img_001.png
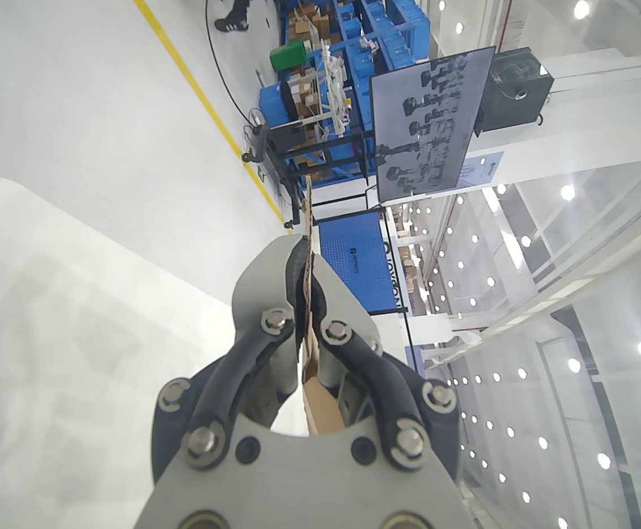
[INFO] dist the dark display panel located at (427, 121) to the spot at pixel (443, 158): 0.48 metres
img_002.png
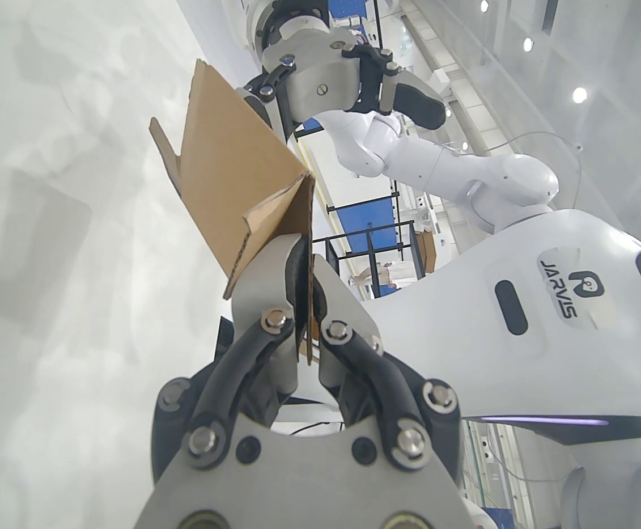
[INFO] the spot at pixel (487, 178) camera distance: 0.47 metres
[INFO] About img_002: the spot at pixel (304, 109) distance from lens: 0.20 metres
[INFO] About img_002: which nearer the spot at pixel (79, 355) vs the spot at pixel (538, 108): the spot at pixel (79, 355)
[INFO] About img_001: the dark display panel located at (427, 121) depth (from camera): 2.21 metres
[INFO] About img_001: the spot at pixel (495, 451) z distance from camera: 5.73 metres
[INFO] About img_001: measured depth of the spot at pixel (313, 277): 0.11 metres
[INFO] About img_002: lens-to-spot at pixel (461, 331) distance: 0.37 metres
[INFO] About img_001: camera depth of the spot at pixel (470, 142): 2.58 metres
